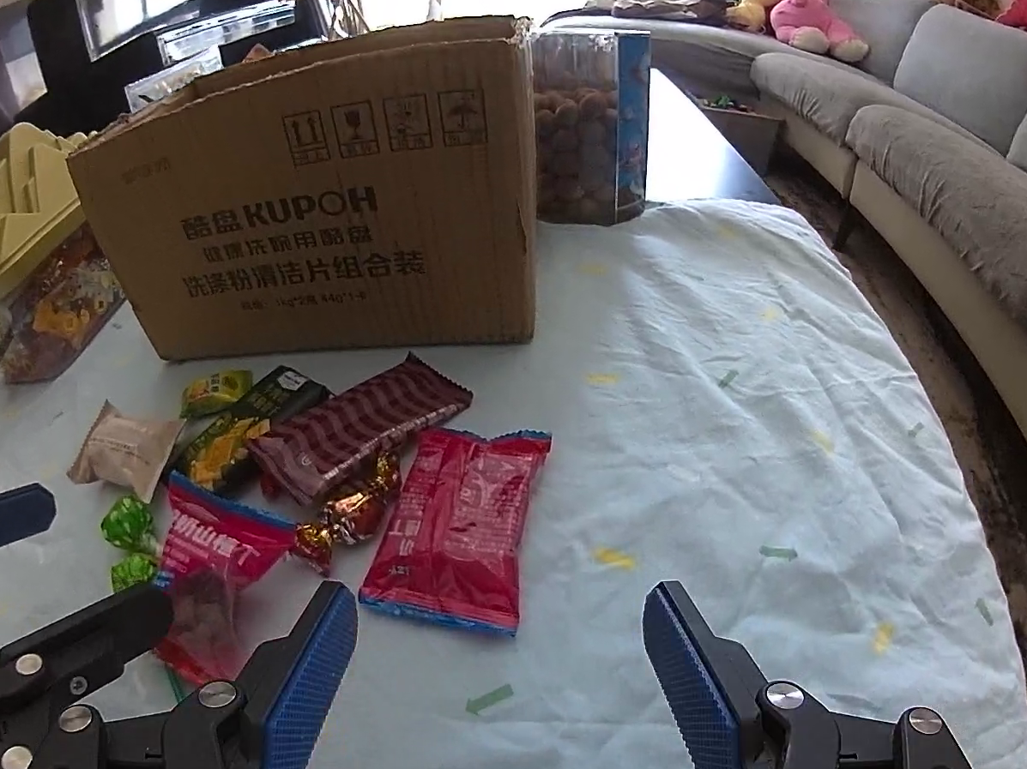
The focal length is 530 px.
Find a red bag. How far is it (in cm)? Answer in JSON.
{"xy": [447, 553], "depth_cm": 17.6}
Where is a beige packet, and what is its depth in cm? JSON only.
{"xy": [128, 453], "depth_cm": 21.0}
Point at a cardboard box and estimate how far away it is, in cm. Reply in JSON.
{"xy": [337, 193], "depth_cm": 19.8}
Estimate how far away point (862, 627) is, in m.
0.152
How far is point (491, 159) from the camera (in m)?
0.185
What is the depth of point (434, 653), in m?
0.166
